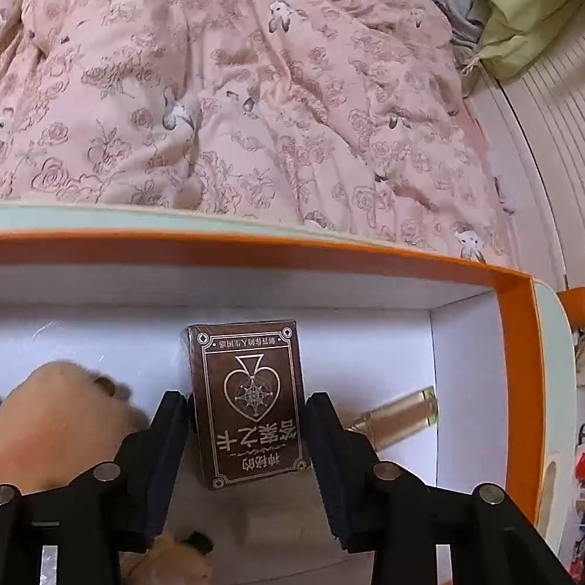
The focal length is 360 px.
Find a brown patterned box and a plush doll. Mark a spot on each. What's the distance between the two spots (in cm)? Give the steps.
Brown patterned box: at (245, 368), depth ≈ 11.6 cm
Plush doll: at (62, 423), depth ≈ 9.5 cm
Offset across the image ≈ 5.7 cm
Depth offset = 11.6 - 9.5 = 2.1 cm
Total distance = sqrt(offset across the image^2 + depth offset^2) = sqrt(5.7^2 + 2.1^2) = 6.1 cm
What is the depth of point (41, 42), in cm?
33.7
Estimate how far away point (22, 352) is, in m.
0.121
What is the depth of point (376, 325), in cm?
16.3
